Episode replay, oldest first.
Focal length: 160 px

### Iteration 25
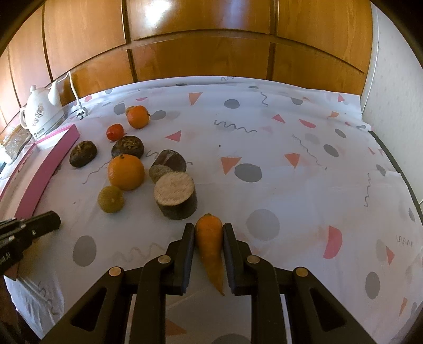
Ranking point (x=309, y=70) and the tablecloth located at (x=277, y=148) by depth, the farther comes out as point (x=309, y=70).
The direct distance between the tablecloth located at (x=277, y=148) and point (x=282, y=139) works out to 2.8 cm.
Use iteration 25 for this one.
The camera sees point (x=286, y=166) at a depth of 17.8 cm.

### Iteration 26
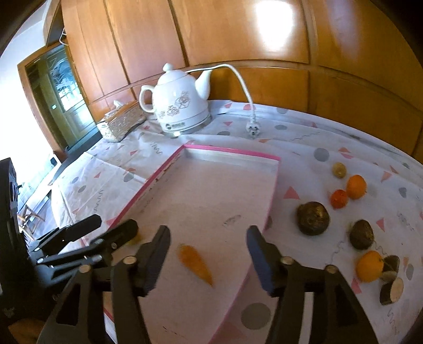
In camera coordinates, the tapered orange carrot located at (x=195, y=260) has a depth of 16.2 cm.
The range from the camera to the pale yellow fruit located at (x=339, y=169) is 21.3 cm.
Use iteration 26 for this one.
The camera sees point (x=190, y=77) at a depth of 35.2 cm.

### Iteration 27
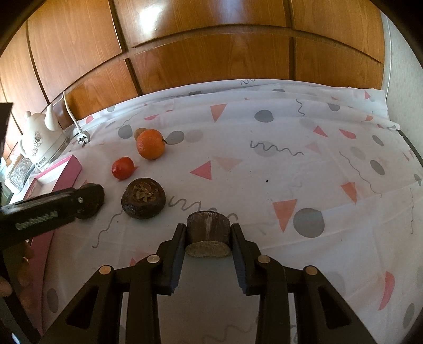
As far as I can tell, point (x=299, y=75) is 28.5 cm from the camera.
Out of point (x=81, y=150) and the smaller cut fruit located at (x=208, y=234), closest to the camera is the smaller cut fruit located at (x=208, y=234).
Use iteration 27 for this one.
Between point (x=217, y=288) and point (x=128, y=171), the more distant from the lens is point (x=128, y=171).

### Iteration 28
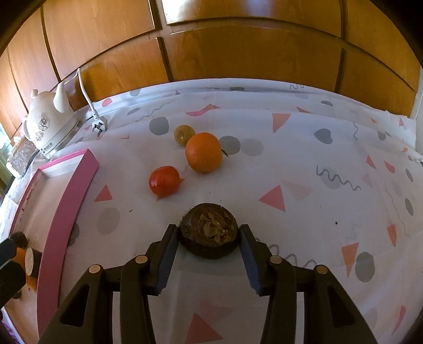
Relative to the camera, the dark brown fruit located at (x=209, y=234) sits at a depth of 10.5 cm.
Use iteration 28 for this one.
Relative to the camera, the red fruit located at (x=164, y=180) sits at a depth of 14.1 cm.

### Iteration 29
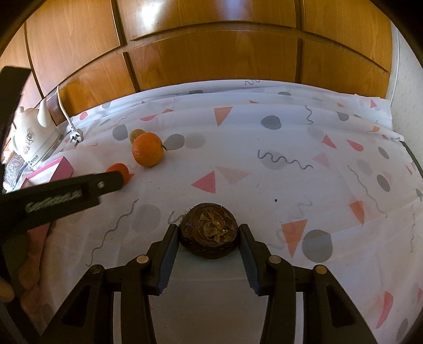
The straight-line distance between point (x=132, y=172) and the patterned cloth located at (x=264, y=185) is 14.9 cm.
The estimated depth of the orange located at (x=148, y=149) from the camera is 16.5 cm.

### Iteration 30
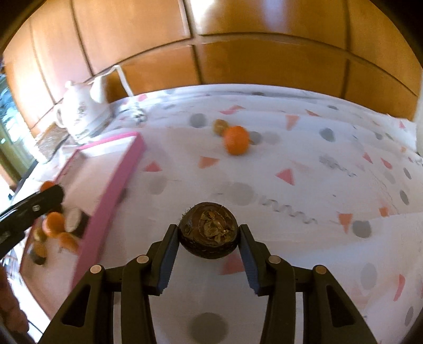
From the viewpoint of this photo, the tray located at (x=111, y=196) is 17.2 cm away.
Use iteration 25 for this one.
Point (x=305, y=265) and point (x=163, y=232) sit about 12.2 cm from each other.
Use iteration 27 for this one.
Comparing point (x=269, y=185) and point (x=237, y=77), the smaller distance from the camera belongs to point (x=269, y=185).
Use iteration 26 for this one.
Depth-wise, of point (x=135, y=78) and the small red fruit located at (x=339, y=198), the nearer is the small red fruit located at (x=339, y=198).
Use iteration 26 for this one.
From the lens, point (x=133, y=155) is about 39.9 cm away.
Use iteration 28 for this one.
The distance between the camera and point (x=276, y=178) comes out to 15.2 cm.
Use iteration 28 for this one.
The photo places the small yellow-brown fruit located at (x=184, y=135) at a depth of 18.3 cm.
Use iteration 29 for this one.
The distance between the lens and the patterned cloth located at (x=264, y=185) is 14.9 cm.
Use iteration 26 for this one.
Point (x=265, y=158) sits 24.8 cm from the camera.
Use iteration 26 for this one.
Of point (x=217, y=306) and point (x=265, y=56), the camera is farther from point (x=265, y=56).
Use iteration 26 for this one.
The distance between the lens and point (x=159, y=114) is 38.3 cm.
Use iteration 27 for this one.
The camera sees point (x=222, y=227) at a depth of 10.2 cm.
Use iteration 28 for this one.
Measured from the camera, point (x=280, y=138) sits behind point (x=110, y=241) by 5.8 cm.
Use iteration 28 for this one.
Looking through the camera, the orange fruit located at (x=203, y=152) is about 14.6 cm away.
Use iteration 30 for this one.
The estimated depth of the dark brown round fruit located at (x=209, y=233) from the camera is 10.6 cm.
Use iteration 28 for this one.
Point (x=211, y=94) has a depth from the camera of 26.9 cm.
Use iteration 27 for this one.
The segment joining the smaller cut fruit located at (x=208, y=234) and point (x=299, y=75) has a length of 41.9 cm.
